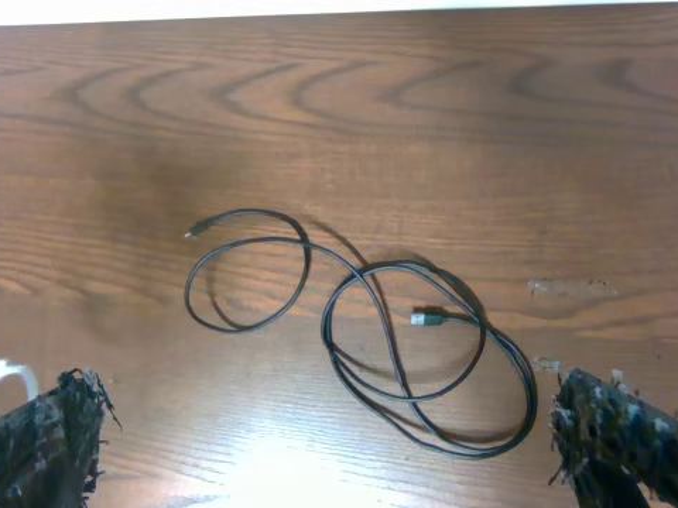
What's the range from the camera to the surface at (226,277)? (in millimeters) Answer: 494
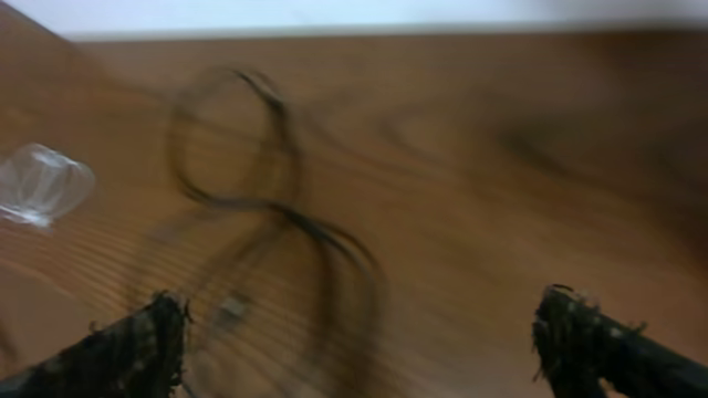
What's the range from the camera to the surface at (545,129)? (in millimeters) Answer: 275
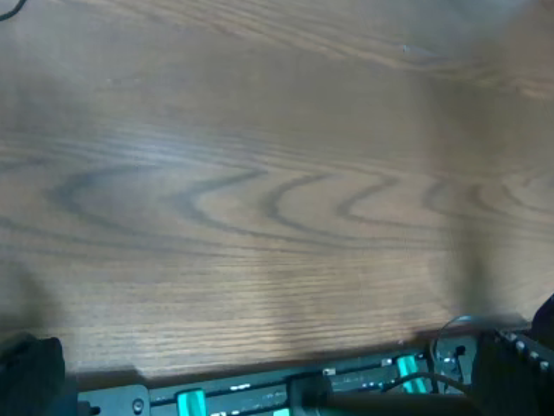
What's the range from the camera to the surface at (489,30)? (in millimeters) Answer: 841
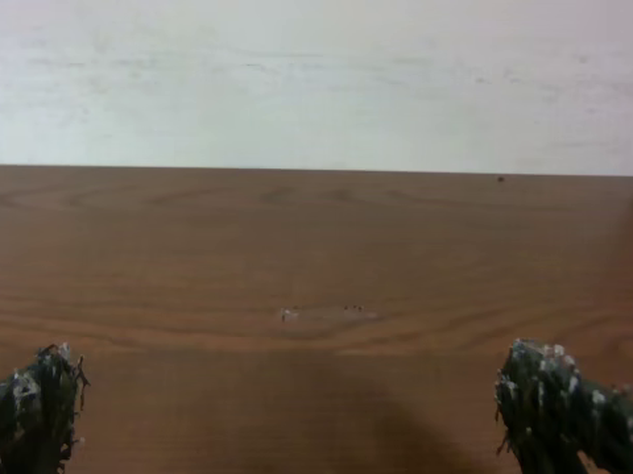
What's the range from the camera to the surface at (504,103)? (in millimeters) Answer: 600
